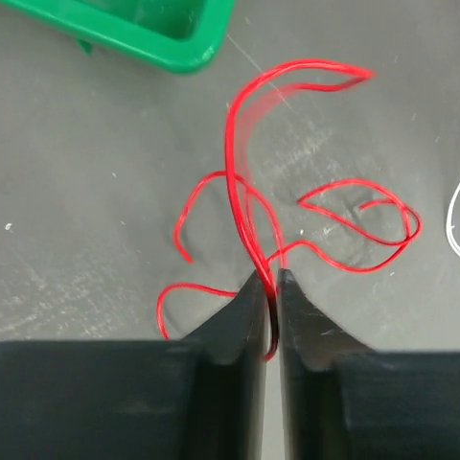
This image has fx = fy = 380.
Approach-axis distance from fingertips to the green tray at (195, 37), please. Use centimeters.

7.9 centimetres

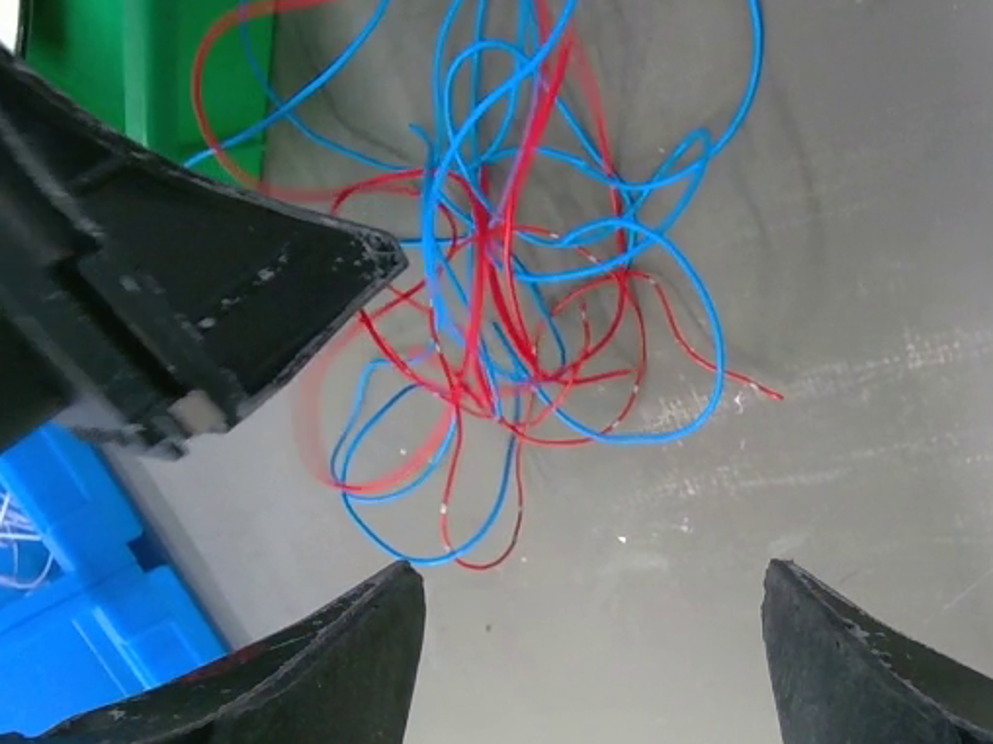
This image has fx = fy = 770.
Approach-axis distance from fingertips to the green tray at (145, 51), please. Use centimeters.

16.5 centimetres

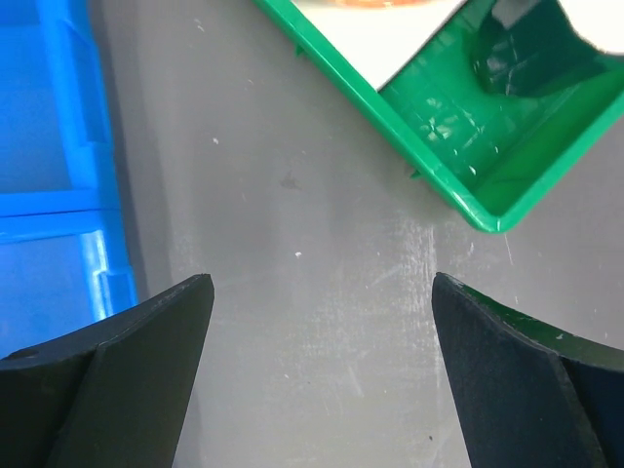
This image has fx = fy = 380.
Approach-axis distance from fingertips to the green tray at (492, 151), please. Use centimeters.

16.4 centimetres

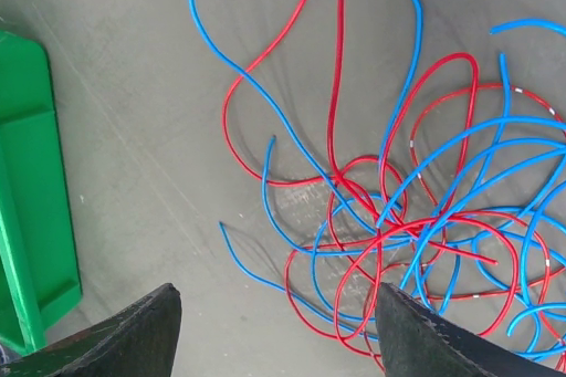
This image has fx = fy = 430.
Approach-axis distance from fingertips to the green tray at (17, 286), please. Use centimeters.

8.1 centimetres

